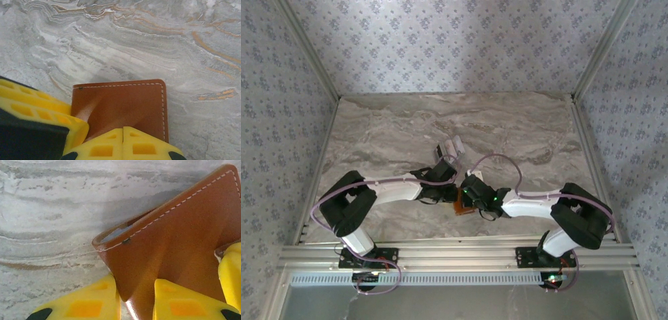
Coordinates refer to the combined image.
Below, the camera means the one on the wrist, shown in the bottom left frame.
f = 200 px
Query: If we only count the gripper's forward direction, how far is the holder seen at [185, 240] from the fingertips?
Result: ~7mm
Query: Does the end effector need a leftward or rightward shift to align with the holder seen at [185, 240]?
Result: Right
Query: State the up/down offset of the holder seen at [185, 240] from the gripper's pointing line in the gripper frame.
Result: Up: 23mm
